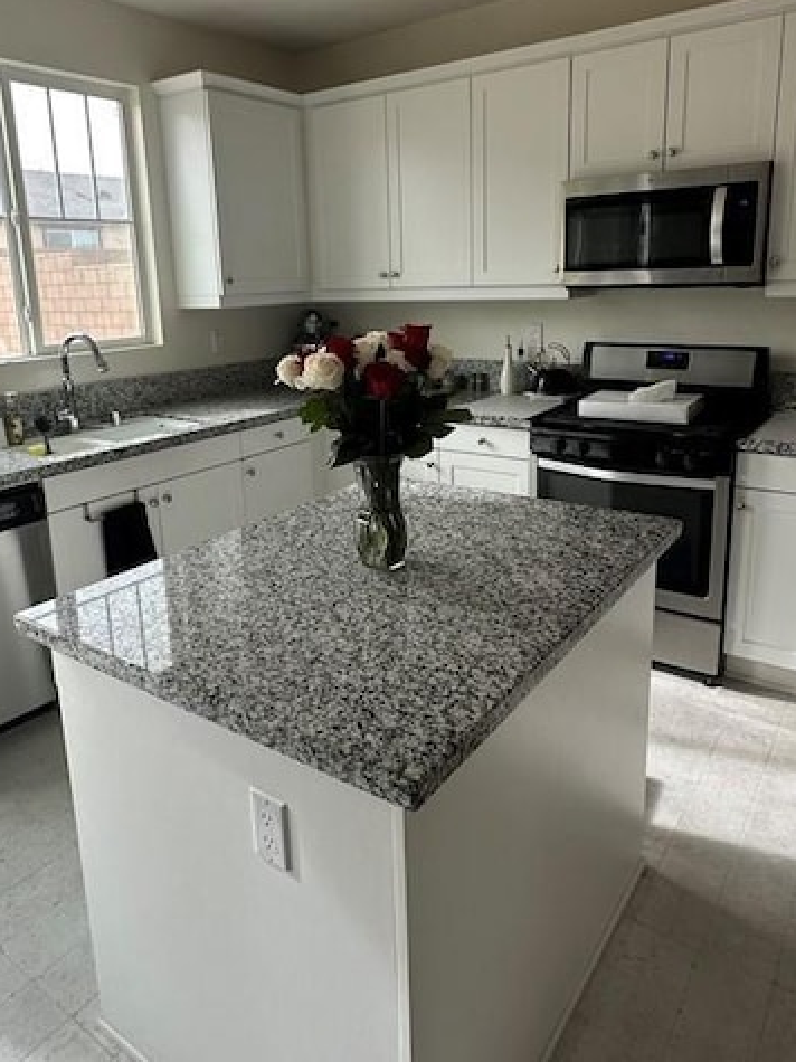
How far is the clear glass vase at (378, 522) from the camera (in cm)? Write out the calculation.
Edge pixels: (382, 458), (381, 572)
Actual span ≈ 23.7 cm
Span in the image = √((382 − 381)² + (572 − 458)²) = 114 px
Focal length ≈ 770 px
Distance from the camera = focal length × actual span / span in the image = 770 × 23.7 / 114 = 160.1 cm
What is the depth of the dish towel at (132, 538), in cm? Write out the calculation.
Edge pixels: (116, 505), (132, 570)
Actual span ≈ 25.3 cm
Span in the image = √((132 − 116)² + (570 − 505)²) = 67 px
Distance from the camera = focal length × actual span / span in the image = 770 × 25.3 / 67 = 290.8 cm
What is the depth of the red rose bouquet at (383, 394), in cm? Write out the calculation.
Edge pixels: (277, 385), (453, 385)
Actual span ≈ 33.7 cm
Span in the image = 453 − 277 = 176 px
Distance from the camera = focal length × actual span / span in the image = 770 × 33.7 / 176 = 147.4 cm
